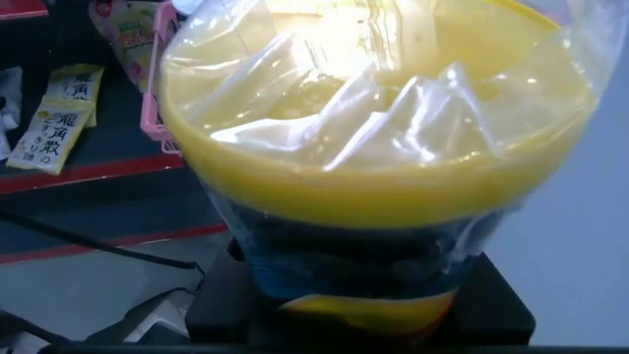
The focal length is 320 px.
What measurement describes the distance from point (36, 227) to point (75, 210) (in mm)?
122

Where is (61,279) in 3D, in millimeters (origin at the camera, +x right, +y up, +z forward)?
(-860, -348, 1118)

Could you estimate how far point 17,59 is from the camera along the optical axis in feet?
2.635

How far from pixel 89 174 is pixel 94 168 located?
0.020 m

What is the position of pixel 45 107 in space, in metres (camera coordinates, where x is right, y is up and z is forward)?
(-0.633, 0.170, 0.773)

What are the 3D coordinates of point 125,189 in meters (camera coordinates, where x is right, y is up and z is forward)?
(-0.655, -0.037, 1.141)

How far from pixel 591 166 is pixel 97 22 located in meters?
1.734

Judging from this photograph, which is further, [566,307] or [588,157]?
[588,157]

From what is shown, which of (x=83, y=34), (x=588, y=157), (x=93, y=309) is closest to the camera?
(x=83, y=34)

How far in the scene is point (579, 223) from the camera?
4.000 feet

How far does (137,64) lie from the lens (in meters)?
0.744

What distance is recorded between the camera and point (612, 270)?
1155mm

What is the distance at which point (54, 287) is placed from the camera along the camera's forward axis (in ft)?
3.645

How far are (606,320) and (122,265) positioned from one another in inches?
65.71

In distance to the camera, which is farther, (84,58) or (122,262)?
(122,262)

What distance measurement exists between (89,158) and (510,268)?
4.394ft

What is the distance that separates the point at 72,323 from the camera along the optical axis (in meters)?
1.078

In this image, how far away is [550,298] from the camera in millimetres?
1116

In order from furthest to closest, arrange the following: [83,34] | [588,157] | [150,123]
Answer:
1. [588,157]
2. [83,34]
3. [150,123]

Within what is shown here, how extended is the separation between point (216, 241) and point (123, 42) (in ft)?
2.283

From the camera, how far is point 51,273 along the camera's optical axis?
1.124 m

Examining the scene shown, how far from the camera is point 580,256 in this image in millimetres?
1174
